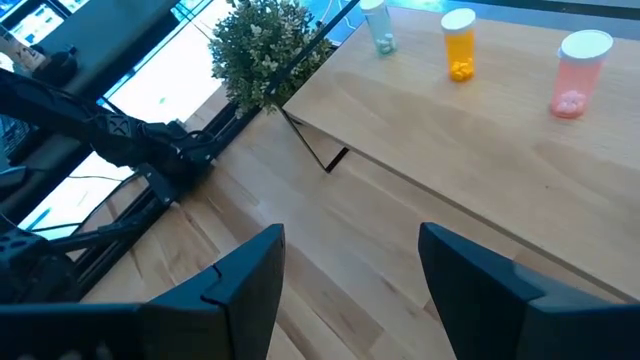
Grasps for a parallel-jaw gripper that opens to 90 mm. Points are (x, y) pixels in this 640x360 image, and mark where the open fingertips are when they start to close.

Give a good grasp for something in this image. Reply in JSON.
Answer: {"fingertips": [[536, 76], [619, 81]]}

